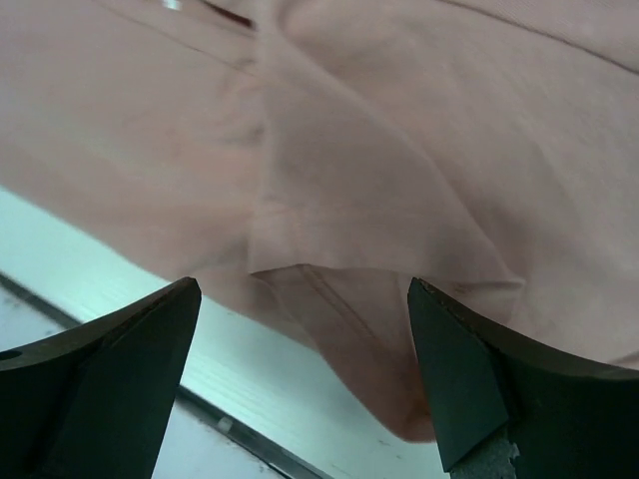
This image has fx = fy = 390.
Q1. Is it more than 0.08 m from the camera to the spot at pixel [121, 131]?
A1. Yes.

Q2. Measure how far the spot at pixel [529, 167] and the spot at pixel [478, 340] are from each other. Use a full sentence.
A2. The vector from the spot at pixel [529, 167] to the spot at pixel [478, 340] has a length of 0.088 m.

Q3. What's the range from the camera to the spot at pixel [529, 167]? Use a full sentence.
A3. The photo places the spot at pixel [529, 167] at a depth of 0.146 m.

